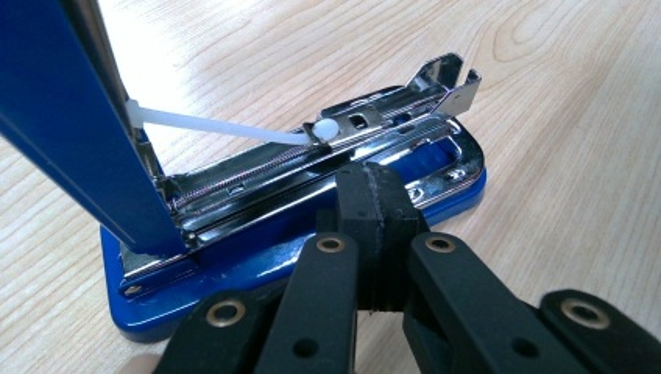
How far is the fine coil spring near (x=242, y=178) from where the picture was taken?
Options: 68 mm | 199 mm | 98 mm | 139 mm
98 mm

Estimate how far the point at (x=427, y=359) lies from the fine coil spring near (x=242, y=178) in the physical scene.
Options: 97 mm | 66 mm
66 mm

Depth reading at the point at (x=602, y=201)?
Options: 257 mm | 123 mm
123 mm

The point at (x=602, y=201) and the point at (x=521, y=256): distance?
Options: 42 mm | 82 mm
42 mm

